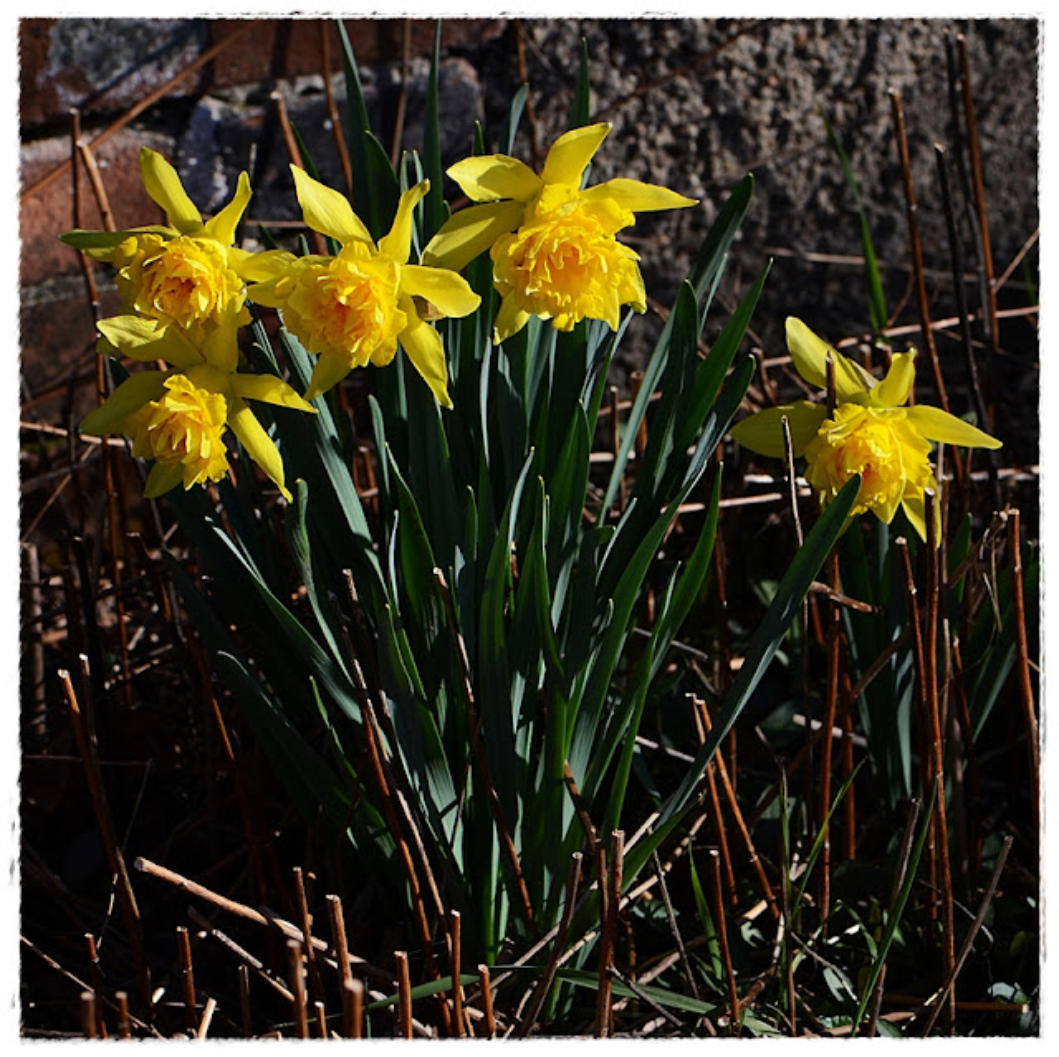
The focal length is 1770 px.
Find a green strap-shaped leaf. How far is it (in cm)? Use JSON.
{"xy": [755, 662], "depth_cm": 66.5}
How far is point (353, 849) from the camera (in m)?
0.713
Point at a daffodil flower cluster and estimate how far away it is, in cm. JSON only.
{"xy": [345, 293], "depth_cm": 58.3}
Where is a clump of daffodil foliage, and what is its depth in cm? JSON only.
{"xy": [477, 506], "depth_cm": 68.0}
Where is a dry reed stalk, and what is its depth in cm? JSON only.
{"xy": [939, 750], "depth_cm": 66.9}
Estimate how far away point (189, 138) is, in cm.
97.1
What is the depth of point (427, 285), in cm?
61.1
